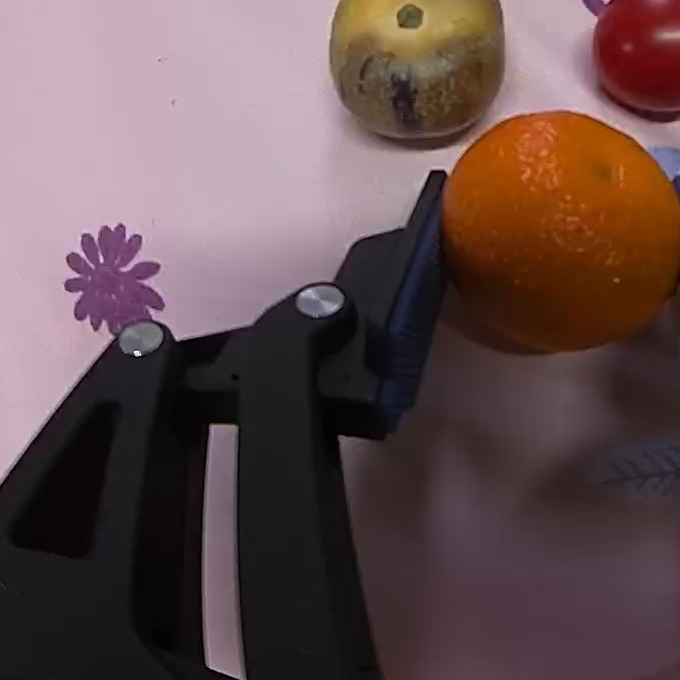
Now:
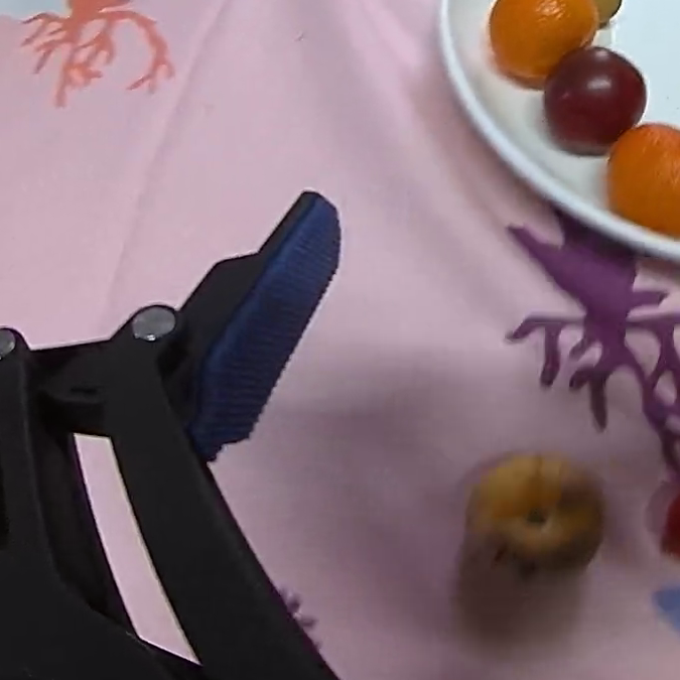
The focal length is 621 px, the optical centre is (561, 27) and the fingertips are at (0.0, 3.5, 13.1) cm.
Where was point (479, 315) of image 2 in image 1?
out of view
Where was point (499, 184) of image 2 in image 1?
out of view
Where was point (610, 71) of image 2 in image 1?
out of view
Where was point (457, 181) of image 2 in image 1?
out of view
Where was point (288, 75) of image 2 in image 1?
out of view
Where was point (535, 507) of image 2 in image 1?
[405, 6]
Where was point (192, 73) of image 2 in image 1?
out of view
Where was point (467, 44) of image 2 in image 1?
out of view
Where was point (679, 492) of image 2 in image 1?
[603, 13]
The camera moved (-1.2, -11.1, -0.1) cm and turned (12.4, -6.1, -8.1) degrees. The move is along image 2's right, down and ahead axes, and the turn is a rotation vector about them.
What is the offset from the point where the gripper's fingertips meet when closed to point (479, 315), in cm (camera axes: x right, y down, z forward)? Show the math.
In image 1: out of view, so can't triangulate
Estimated depth: about 19.4 cm
Right of the camera: about -2.8 cm
Down from the camera: about 9.8 cm
From the fingertips = (right, down, depth) - fingertips = (-2.8, 9.8, 19.4) - (0.0, 3.5, 13.1) = (-2.8, 6.3, 6.3) cm
Would closing now pinch that exact spot? no
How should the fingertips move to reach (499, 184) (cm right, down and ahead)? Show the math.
In image 1: out of view, so can't triangulate
Estimated depth: about 23.6 cm
Right of the camera: about -2.4 cm
Down from the camera: about 6.2 cm
From the fingertips = (right, down, depth) - fingertips = (-2.4, 6.2, 23.6) - (0.0, 3.5, 13.1) = (-2.4, 2.7, 10.5) cm
Would closing now pinch that exact spot? no
